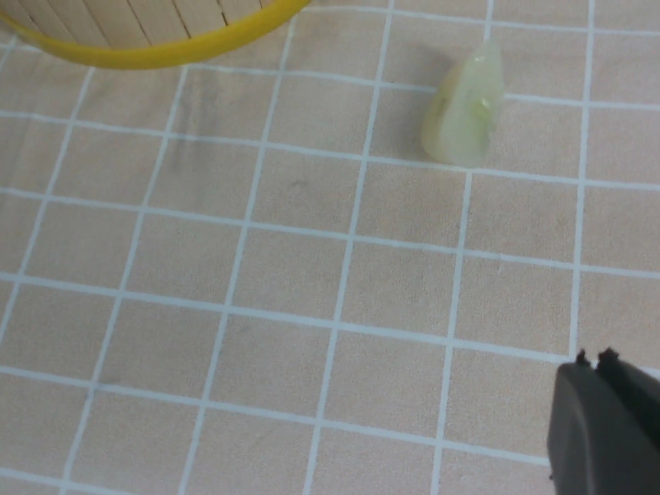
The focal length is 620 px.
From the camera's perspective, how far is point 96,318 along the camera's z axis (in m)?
0.280

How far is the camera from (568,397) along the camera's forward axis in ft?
0.345

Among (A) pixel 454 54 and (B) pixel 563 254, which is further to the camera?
(A) pixel 454 54

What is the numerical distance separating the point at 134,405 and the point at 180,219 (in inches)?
3.37

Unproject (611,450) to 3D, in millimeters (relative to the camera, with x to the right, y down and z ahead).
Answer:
(39, 28, 86)

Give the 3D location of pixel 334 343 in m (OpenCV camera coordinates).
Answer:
(0.002, 0.041, 0.265)

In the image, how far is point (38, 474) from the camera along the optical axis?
0.259m

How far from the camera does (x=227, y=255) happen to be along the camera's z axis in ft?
0.930

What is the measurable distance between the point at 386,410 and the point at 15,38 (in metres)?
0.275

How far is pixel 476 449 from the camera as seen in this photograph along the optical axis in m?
0.244

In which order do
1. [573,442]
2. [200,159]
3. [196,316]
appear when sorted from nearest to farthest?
[573,442] → [196,316] → [200,159]

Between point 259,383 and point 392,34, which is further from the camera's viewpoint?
point 392,34

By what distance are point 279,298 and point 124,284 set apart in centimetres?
7.2

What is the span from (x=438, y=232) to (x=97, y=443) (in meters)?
0.171

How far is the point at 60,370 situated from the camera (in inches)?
10.76

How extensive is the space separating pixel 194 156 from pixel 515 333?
16.9 centimetres

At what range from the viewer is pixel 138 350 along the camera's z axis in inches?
10.73

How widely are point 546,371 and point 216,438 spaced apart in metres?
0.137

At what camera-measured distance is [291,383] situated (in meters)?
0.261

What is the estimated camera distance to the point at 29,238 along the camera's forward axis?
29.7 cm

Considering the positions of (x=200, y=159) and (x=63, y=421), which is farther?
(x=200, y=159)

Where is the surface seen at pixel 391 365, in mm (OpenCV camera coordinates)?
(26, 49, 259)

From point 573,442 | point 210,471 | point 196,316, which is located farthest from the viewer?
point 196,316
